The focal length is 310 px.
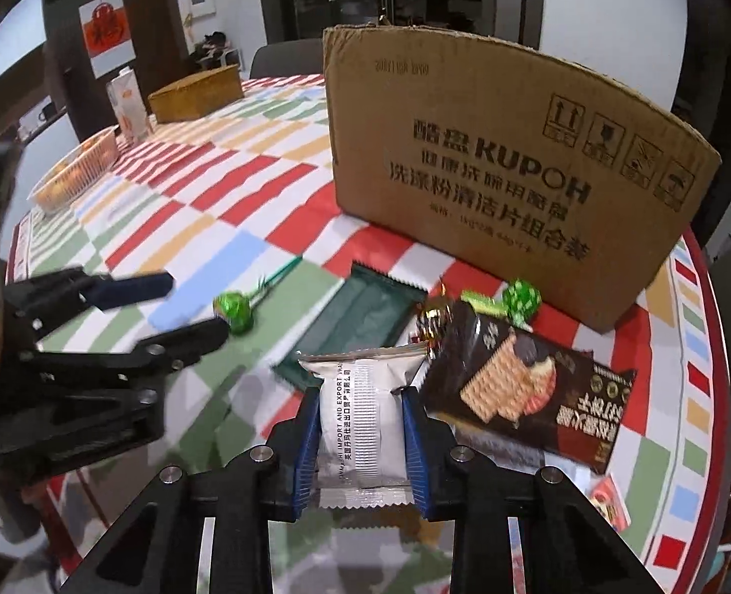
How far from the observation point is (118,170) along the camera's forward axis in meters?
0.429

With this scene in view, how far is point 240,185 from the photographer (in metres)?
0.304

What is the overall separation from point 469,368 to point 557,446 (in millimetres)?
65

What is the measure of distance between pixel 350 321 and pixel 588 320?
0.162m

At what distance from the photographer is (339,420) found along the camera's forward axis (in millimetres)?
98

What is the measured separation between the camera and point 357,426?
0.097m

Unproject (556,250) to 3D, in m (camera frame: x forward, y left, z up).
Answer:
(0.157, -0.113, 0.029)

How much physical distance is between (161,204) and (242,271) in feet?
0.653

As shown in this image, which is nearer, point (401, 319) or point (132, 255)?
point (401, 319)

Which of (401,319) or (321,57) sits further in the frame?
(321,57)

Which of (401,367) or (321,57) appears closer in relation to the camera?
(401,367)

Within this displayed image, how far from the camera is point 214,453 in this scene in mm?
140

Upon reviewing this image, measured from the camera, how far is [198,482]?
0.063 m

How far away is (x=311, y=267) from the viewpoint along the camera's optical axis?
22.0 cm

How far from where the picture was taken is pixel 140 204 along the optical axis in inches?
12.34

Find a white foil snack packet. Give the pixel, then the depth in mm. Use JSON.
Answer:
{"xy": [362, 421], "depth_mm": 97}

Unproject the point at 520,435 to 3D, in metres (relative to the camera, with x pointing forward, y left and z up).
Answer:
(0.128, -0.078, -0.068)

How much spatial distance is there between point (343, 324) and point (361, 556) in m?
0.127
